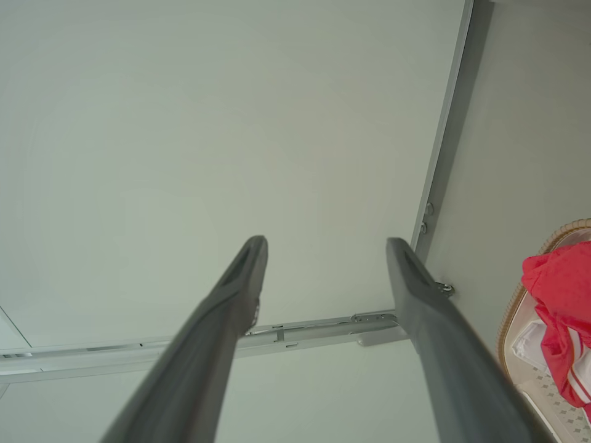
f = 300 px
Quick one: pixel (21, 359) nearer the lens than pixel (252, 136)? -> nope
Find the distance between pixel (252, 136) and pixel (21, 359). I need it in centimeters. -> 86.9 centimetres
For this image, determine the depth of pixel (349, 204). I need it in centimeters. -> 78.0 centimetres
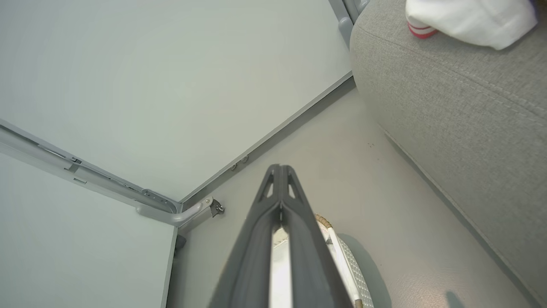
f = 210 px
Quick one: pixel (76, 147) nearer the lens than pixel (374, 146)? -> nope
Find the distance between pixel (238, 180) and pixel (158, 159). I need it in centimeters. -> 32.0 centimetres
For this image, determine the depth of pixel (354, 144). I need it in centimeters. -> 62.4 centimetres
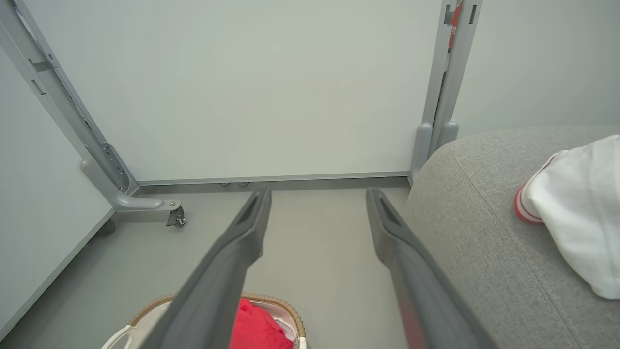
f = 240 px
Quick one: pixel (252, 18) nearer the lens than pixel (71, 140)? -> yep
Find the distance between pixel (359, 239) and pixel (566, 56). I need it in centimeters. -> 64.6 centimetres
For this image, determine the depth of pixel (359, 239). I need it in centimeters. -> 63.9 centimetres
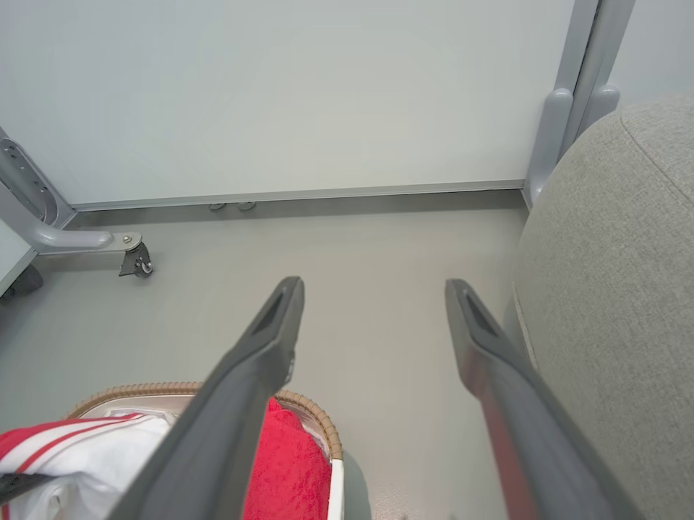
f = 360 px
Quick one: pixel (225, 396) nearer the lens than pixel (316, 153)? -> yep
Find the distance between pixel (93, 475) and pixel (660, 207). I need it in centimeters. -> 37.5 centimetres
For this image, determine the depth of pixel (93, 475). I need it in centimeters. -> 20.2 centimetres
